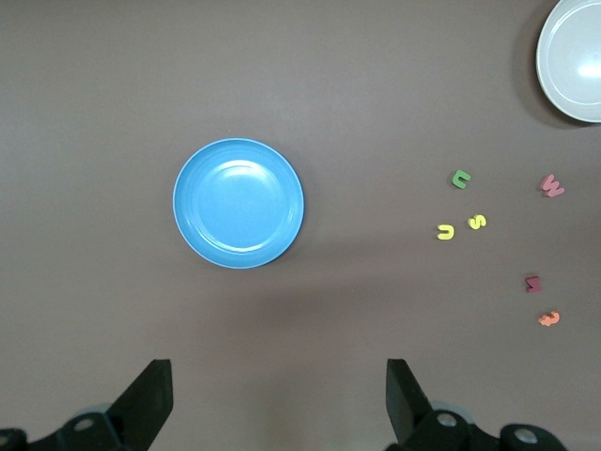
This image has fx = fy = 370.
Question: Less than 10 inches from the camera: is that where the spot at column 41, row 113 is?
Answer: No.

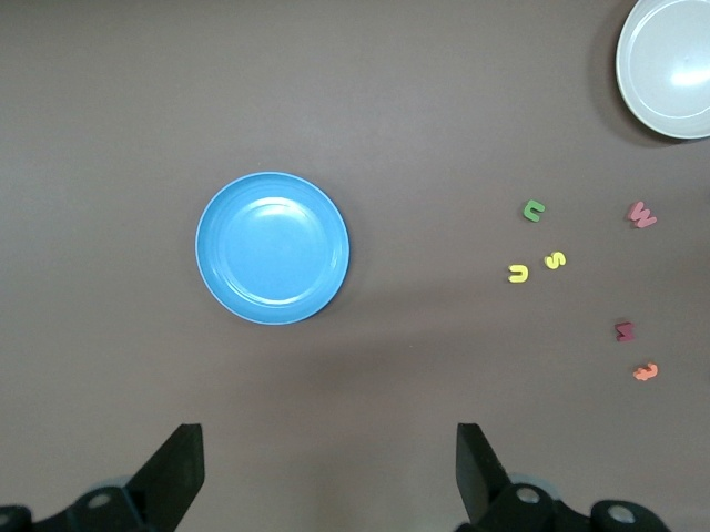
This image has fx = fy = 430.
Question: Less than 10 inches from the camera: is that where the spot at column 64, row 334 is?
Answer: No.

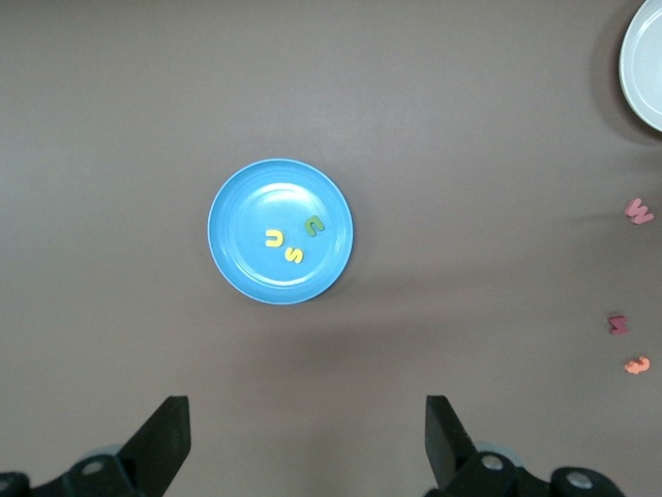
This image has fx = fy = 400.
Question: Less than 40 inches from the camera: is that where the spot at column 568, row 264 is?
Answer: Yes.

